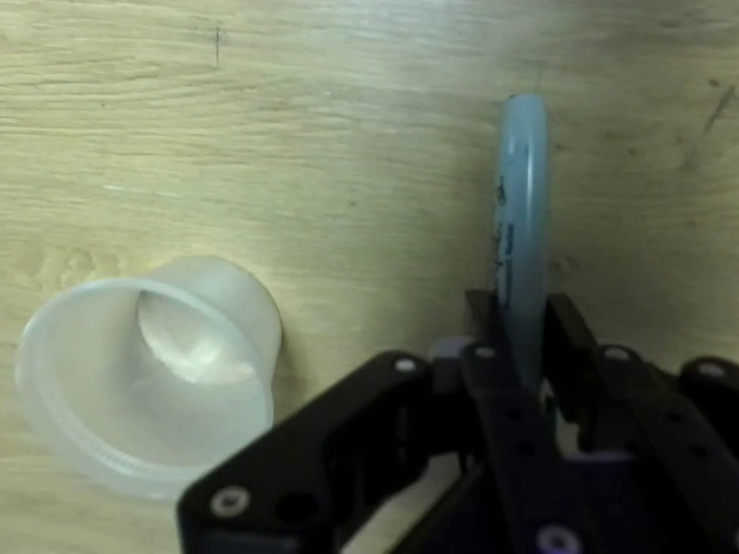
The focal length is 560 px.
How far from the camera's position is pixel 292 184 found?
0.301 m

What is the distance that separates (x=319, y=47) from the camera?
0.899 feet

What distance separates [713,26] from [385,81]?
15.2 cm

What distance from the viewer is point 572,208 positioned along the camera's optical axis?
28.6 centimetres

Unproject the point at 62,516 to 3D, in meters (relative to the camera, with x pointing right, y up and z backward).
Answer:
(-0.212, -0.167, -0.407)

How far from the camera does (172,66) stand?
287 mm

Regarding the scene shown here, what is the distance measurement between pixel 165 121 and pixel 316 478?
0.835 ft

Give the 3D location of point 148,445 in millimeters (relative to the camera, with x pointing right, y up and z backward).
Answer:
(-113, -87, -300)

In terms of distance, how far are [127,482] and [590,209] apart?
27.1 centimetres

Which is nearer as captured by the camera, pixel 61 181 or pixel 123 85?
pixel 123 85

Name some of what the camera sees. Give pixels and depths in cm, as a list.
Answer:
- pinched pen [523,184]: 15.0 cm
- round translucent plastic cup [138,384]: 32.3 cm

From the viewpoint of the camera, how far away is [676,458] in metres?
0.084

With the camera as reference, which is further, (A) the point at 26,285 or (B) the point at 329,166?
(A) the point at 26,285

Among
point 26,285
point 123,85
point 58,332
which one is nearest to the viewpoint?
point 58,332

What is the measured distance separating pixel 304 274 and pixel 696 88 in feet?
0.716

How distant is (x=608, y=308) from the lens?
30.3 cm

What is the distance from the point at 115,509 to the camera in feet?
1.306

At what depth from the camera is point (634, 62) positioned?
25.8 cm
